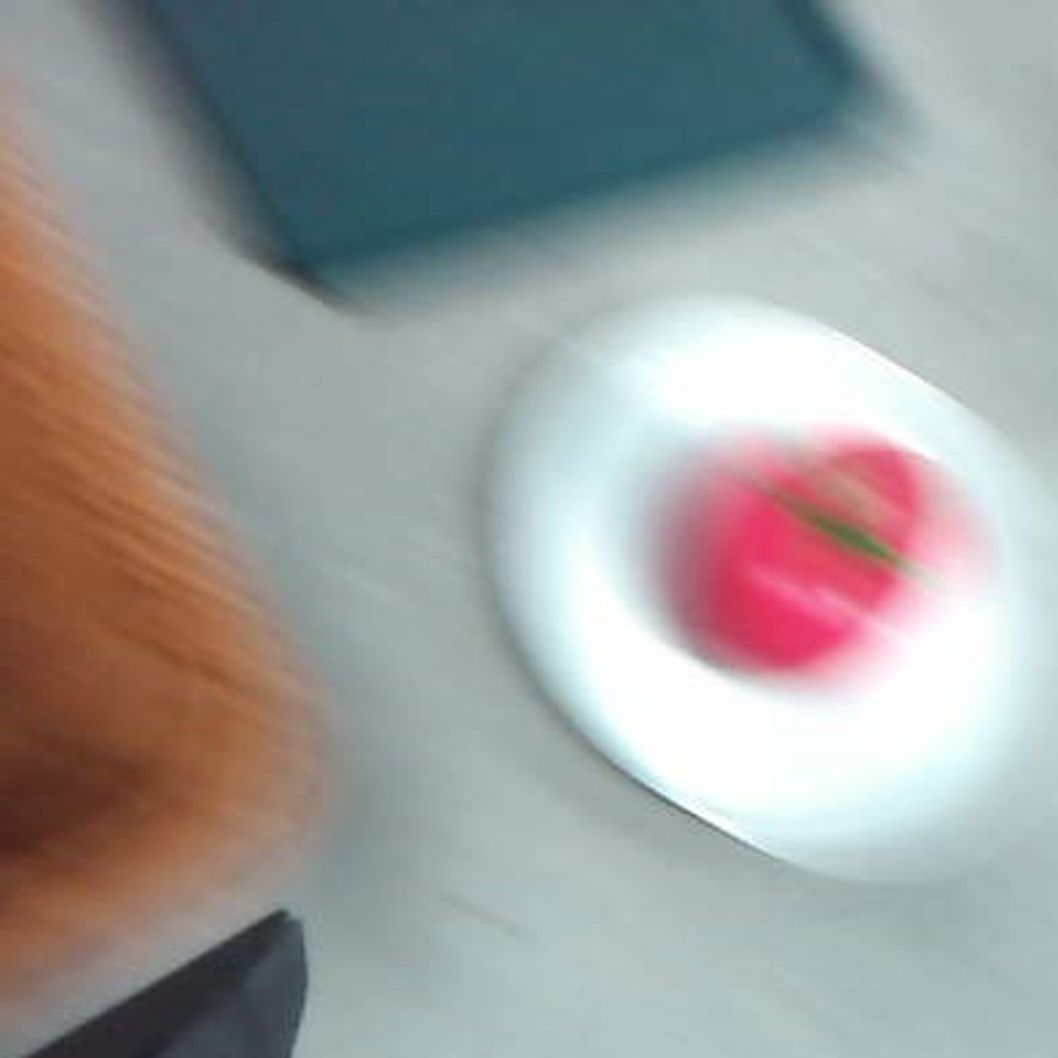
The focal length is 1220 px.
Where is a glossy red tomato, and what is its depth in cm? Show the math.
Location: (798, 551)
Endpoints: (680, 553), (917, 553)
Size in the image = 917 − 680 = 237 px
Physical size ≈ 7.4 cm
Distance = focal length × physical size / size in the image = 1220 × 7.4 / 237 = 38.1 cm
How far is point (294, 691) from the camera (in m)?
0.322
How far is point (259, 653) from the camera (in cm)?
25.8
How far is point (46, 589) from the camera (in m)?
0.281
